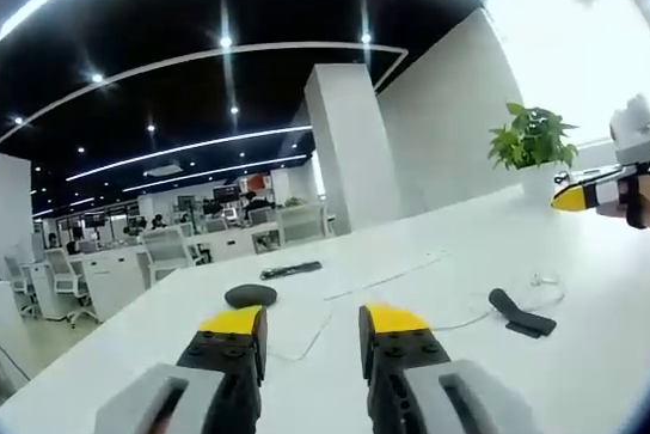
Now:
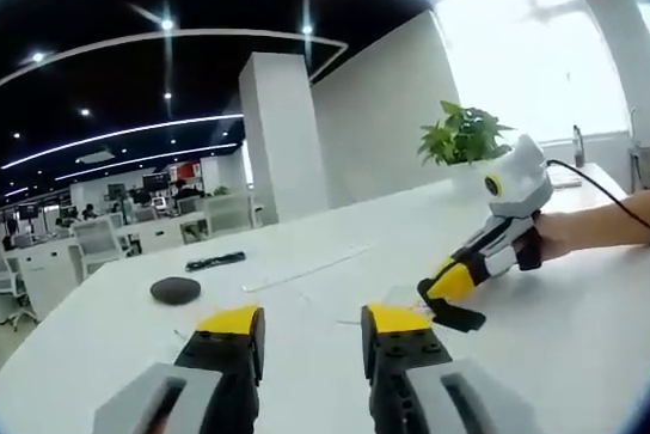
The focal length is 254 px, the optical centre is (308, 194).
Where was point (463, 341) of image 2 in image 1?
[532, 346]
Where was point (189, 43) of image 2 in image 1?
[249, 59]
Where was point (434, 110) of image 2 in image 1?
[500, 113]
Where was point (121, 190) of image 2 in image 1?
[190, 201]
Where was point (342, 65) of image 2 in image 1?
[404, 71]
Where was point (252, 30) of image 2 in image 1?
[310, 42]
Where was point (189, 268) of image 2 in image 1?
[264, 276]
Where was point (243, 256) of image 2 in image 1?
[319, 265]
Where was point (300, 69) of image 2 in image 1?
[364, 79]
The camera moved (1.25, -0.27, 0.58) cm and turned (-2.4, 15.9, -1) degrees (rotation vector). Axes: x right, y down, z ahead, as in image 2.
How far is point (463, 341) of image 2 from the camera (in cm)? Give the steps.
Same point in image 1: (532, 346)
Lens distortion: too large to triangulate
Estimated depth ≈ 16.8 cm
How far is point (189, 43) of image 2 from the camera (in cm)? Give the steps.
Same point in image 1: (249, 59)
Lens distortion: too large to triangulate
Estimated depth ≈ 246.9 cm
